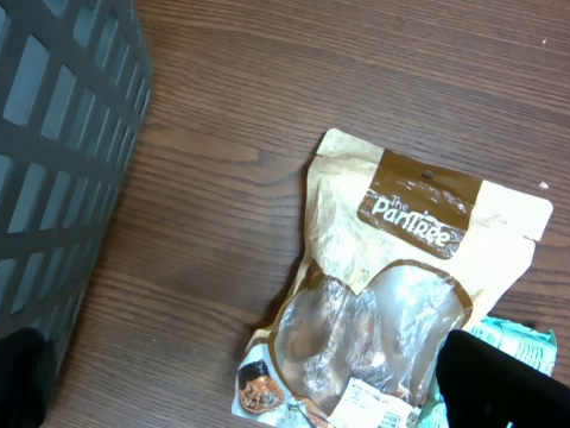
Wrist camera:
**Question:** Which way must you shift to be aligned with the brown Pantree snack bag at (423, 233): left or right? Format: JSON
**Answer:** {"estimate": "right"}

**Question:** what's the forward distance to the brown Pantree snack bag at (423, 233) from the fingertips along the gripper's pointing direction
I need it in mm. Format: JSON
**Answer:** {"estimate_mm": 159}

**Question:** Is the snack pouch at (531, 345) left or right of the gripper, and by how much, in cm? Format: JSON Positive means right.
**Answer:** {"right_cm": 20.6}

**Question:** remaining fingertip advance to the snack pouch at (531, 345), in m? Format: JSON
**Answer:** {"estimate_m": 0.126}

